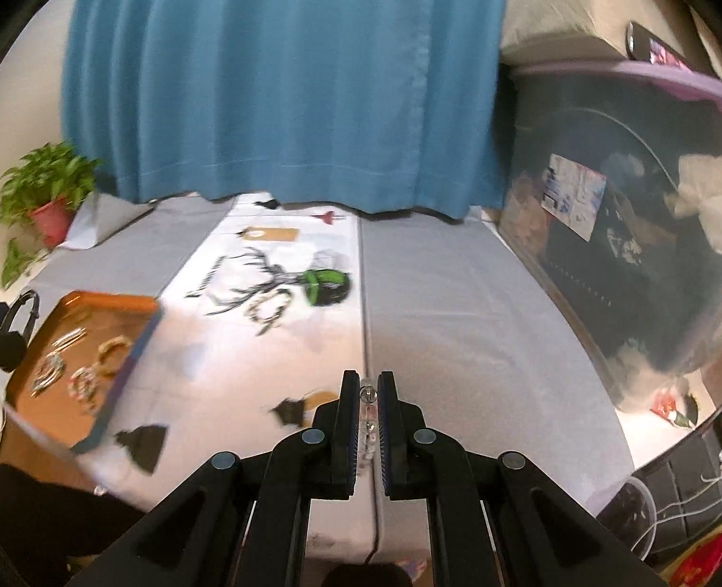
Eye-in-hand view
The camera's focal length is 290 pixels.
Is the surface at column 392, row 356 out past 54 cm from the camera?
=> nope
From the surface at column 312, row 243, how far is the surface at column 392, row 356? A rough figure will do.
=> Just about 29 cm.
How far would I have to move to get from the surface at column 527, row 184 to the surface at column 253, row 114 in a straight line? A rough figure will do.
=> Around 64 cm, point to point.
